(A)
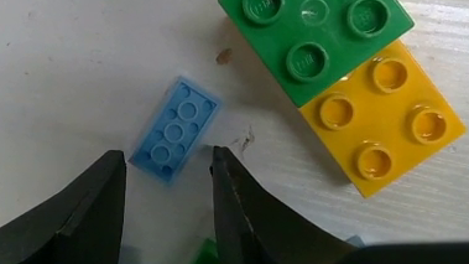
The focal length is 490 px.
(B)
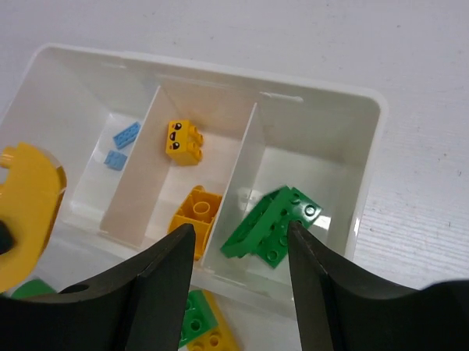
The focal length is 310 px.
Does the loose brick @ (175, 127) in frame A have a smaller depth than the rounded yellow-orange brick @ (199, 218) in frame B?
yes

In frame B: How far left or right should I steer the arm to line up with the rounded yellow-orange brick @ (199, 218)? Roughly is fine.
left by 3 centimetres

